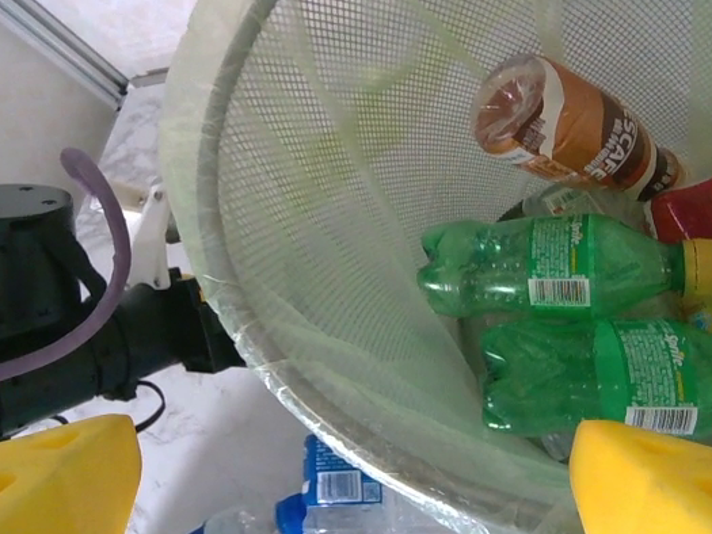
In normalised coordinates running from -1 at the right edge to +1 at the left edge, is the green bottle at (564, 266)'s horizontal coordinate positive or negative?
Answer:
negative
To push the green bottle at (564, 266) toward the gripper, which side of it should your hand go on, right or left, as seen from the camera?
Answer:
right
